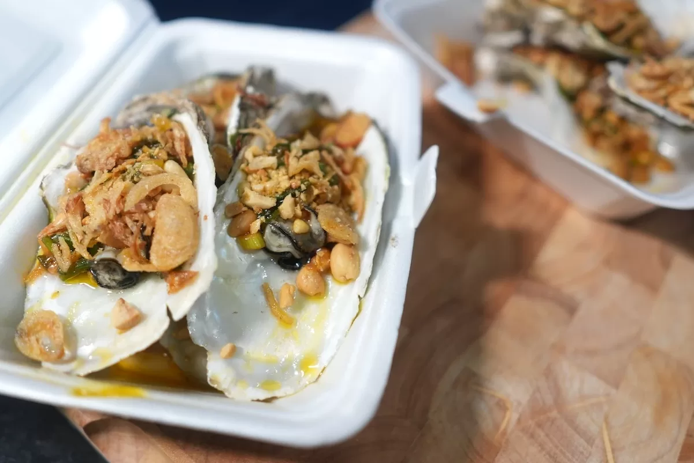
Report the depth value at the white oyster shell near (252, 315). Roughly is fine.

That's 21cm.

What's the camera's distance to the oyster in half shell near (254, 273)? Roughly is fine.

Around 21cm.

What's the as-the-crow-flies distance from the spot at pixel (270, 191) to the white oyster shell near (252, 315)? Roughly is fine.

Straight line: 4cm.

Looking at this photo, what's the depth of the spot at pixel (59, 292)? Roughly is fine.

The spot at pixel (59, 292) sits about 20cm away.

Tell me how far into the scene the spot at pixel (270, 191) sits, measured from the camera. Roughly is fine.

Depth: 21cm.

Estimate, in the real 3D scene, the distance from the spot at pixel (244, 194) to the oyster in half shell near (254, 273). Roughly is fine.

Roughly 3cm in a straight line.

